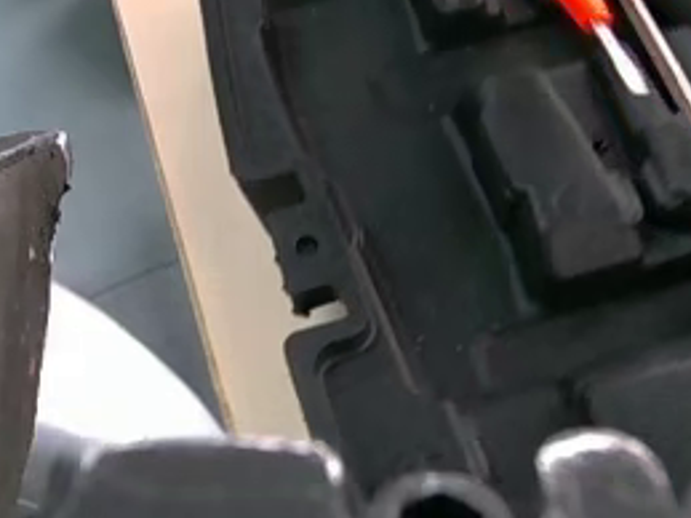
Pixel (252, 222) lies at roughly 243 mm from the camera.
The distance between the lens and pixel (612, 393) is 197 mm.
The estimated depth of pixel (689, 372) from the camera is 197 mm.
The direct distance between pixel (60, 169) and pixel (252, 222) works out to 140 mm.
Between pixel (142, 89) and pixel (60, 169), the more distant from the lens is pixel (142, 89).
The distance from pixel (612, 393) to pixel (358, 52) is 106 mm.
